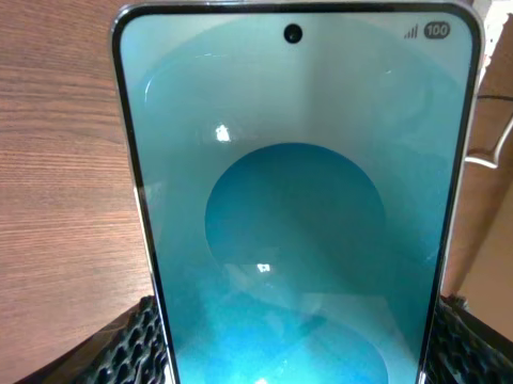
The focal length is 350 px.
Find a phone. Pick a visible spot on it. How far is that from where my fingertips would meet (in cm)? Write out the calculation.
Where the fingertips would meet: at (295, 315), depth ≈ 9.5 cm
Phone: at (296, 101), depth ≈ 6.9 cm
Ahead = object depth - fingertip depth = 6.9 - 9.5 = -2.6 cm
Right of the fingertips ≈ 0.1 cm
Down from the fingertips ≈ -5.2 cm
Distance = √(ahead² + right² + down²) = √((-2.6)² + 0.1² + (-5.2)²) = 5.8 cm
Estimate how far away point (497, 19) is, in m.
0.42
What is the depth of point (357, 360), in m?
0.09
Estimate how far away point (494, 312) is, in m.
0.85
